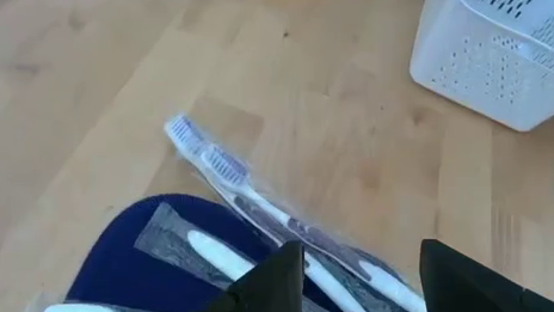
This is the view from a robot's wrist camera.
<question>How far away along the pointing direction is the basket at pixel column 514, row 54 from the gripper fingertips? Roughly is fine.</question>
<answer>Close to 20 cm.</answer>
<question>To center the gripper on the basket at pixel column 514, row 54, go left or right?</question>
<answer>The basket at pixel column 514, row 54? right.</answer>
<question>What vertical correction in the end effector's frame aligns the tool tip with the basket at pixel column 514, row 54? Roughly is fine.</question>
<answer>Move 5 cm up.</answer>
